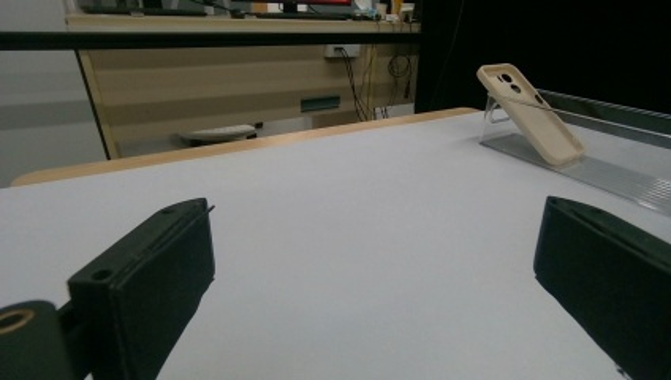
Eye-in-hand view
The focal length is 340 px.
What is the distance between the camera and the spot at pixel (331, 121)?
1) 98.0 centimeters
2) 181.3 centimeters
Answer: 2
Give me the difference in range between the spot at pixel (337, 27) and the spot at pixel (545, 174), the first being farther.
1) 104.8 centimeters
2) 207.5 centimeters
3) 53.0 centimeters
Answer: 1
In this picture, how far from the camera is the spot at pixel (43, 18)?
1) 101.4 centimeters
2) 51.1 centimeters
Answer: 1
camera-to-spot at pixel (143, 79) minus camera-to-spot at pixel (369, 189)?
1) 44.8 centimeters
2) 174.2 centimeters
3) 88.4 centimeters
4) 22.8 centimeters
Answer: 3
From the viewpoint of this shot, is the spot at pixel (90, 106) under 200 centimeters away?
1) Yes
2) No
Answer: 1
